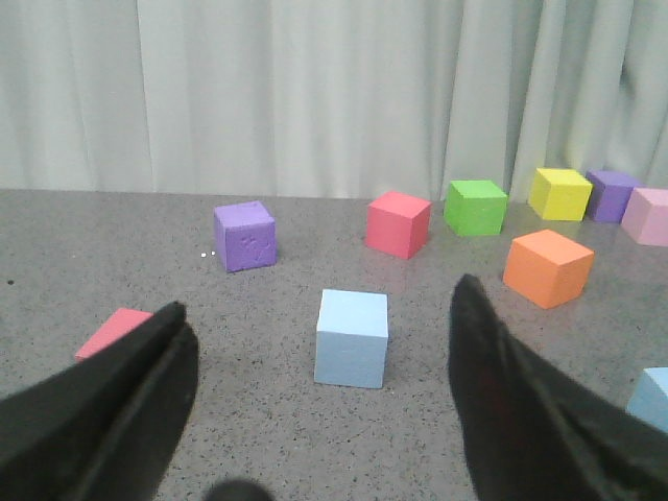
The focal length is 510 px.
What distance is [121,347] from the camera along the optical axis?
0.09 m

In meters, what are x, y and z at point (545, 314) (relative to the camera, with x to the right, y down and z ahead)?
(0.225, 0.094, 0.551)

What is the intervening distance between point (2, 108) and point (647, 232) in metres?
0.91

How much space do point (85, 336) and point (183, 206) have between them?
29.1 cm

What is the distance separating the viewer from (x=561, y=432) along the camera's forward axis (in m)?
0.07

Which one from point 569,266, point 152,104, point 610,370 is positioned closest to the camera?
point 610,370

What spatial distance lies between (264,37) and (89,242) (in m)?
0.35

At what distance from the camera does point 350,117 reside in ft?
2.45

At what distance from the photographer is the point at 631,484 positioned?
0.06m

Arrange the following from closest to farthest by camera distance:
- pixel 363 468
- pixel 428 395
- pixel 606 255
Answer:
pixel 363 468, pixel 428 395, pixel 606 255

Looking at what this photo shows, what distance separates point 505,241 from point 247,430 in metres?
0.44

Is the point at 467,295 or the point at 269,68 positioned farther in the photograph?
the point at 269,68

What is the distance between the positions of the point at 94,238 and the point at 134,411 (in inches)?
24.80

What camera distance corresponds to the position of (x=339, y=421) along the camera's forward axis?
1.348 feet

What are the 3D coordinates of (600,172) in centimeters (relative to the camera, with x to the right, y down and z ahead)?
(40.4, -8.3, 78.3)

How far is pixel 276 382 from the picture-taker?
445mm

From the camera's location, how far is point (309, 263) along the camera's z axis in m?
0.62

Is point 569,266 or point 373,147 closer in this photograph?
point 569,266

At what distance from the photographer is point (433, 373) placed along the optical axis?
18.31 inches

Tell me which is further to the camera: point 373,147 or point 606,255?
point 373,147

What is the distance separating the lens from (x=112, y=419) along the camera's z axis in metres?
0.08

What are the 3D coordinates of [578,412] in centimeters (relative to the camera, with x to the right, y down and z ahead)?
(3.5, 2.6, 7.4)

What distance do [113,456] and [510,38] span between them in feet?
2.41
